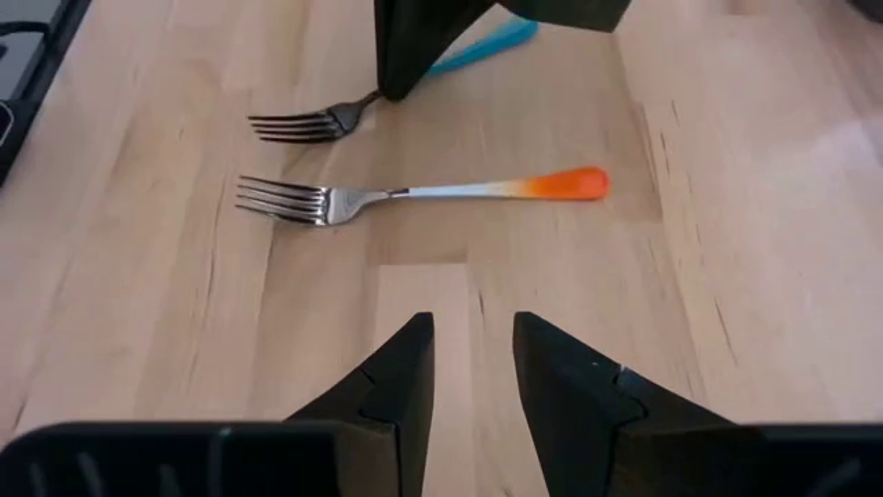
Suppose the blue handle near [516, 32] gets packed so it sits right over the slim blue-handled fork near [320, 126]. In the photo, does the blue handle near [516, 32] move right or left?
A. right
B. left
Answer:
B. left
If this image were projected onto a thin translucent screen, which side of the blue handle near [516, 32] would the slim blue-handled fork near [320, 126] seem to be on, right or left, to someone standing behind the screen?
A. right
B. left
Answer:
A. right
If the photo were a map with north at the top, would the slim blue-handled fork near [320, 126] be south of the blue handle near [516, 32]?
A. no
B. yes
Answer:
B. yes
